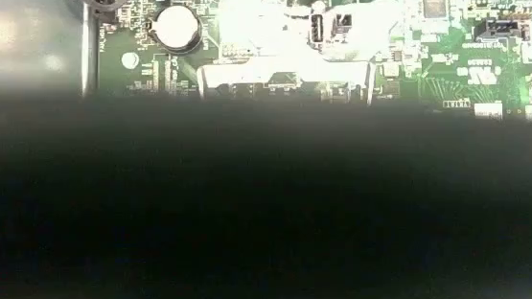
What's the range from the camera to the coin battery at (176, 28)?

17.7 centimeters

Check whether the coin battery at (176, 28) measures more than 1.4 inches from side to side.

no

